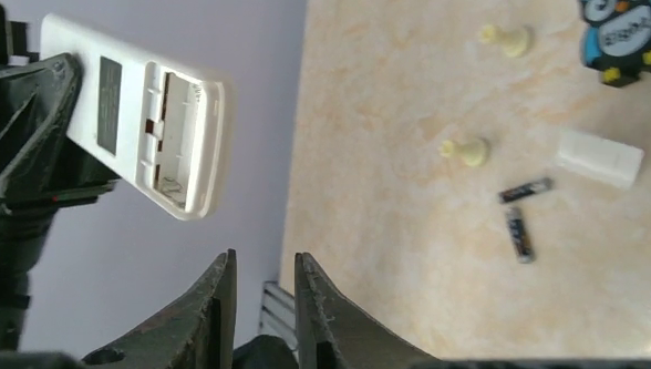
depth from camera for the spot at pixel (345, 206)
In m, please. ~0.611 meters.
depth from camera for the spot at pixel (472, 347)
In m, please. ~0.411 meters.
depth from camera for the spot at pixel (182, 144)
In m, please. ~0.164 meters.
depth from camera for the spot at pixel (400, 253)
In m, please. ~0.507 meters.
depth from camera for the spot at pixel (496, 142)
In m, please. ~0.409 meters.
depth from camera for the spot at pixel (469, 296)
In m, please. ~0.418 meters.
